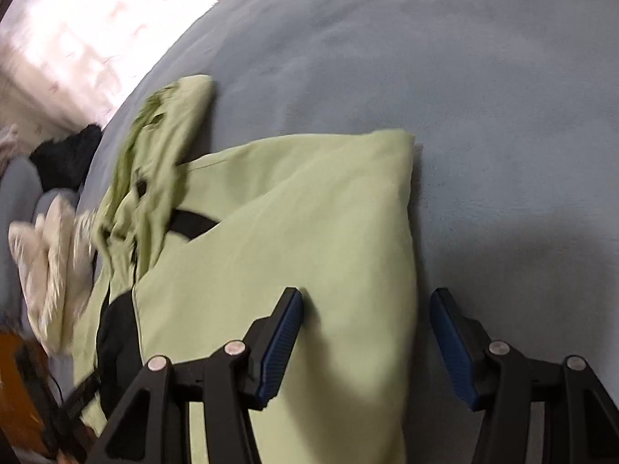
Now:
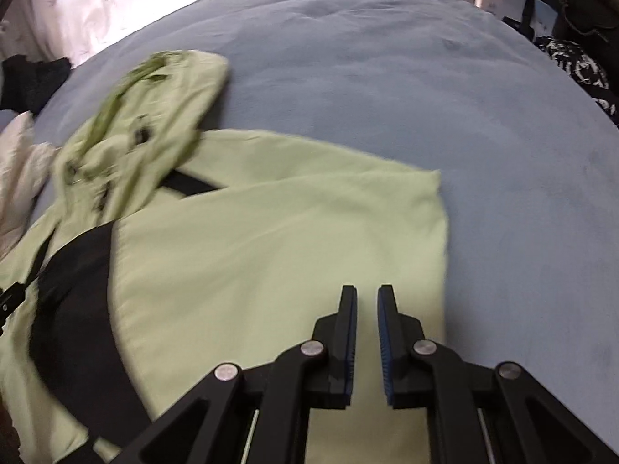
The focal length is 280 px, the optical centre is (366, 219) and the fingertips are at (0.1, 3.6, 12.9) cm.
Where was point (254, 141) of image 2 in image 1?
[229, 159]
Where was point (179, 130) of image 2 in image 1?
[164, 172]
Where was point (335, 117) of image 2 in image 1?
[314, 95]
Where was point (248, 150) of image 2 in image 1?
[226, 171]
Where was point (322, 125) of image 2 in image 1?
[301, 110]
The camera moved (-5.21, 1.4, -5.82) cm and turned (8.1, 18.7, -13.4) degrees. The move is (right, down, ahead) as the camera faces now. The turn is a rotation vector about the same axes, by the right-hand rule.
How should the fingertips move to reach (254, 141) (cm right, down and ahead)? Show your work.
Same point in image 1: (229, 159)
Lens distortion: noticeable, but triangulation still works here
With the camera's turn undone = (229, 159) rotated by (-8.1, -18.7, 13.4) degrees = (116, 142)
Disparity in x = 116 - 254 = -138 px
Pixels from centre = 116 - 366 = -250 px
Depth = (focal length * move right - pixels from centre * move ahead) / disparity = (280 * (-5.21) - (-250) * (-5.82)) / (-138) = (-1458.8 - 1455) / (-138) = -2913.8 / (-138) = 21.1 cm
Right of the camera ≈ -9.3 cm
Down from the camera ≈ -6.5 cm
Offset = (right, down, depth) - fingertips = (-9.3, -6.5, 21.1) - (0.1, 3.6, 12.9) = (-9.4, -10.1, 8.2) cm
Would closing now pinch that exact spot? no
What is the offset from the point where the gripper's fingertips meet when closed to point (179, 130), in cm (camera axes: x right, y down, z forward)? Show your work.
Same point in image 1: (164, 172)
Lens distortion: noticeable, but triangulation still works here
With the camera's turn undone = (164, 172) rotated by (-8.1, -18.7, 13.4) degrees = (7, 129)
Disparity in x = 7 - 179 = -172 px
Pixels from centre = 7 - 366 = -359 px
Depth = (focal length * move right - pixels from centre * move ahead) / disparity = (280 * (-5.21) - (-359) * (-5.82)) / (-172) = (-1458.8 - 2089.38) / (-172) = -3548.18 / (-172) = 20.6 cm
Right of the camera ≈ -17.2 cm
Down from the camera ≈ -8.2 cm
Offset = (right, down, depth) - fingertips = (-17.2, -8.2, 20.6) - (0.1, 3.6, 12.9) = (-17.3, -11.8, 7.7) cm
Would closing now pinch that exact spot? no
